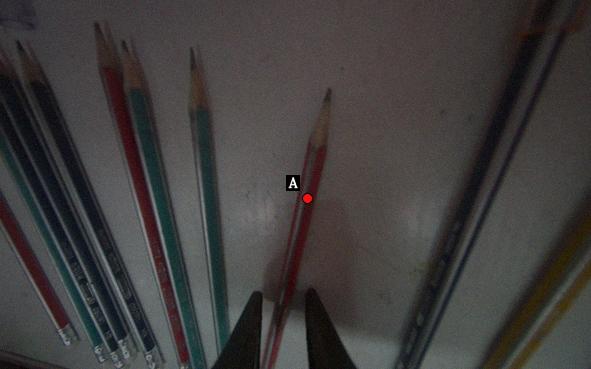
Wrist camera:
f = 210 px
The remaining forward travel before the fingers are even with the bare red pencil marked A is 0.8 cm.
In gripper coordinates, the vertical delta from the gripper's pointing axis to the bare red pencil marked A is 4.7 cm up.
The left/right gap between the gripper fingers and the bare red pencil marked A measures 0.8 cm to the right.
